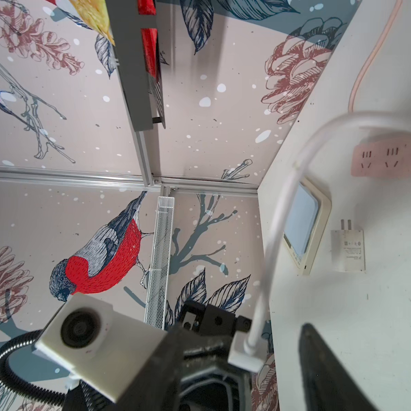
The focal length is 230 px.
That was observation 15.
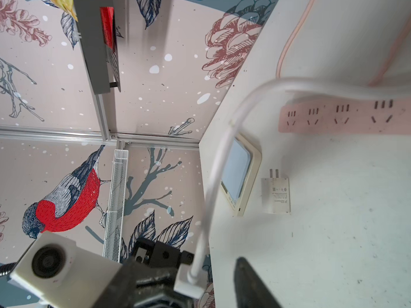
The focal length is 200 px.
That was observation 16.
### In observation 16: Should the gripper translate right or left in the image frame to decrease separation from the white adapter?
right

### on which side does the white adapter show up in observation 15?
right

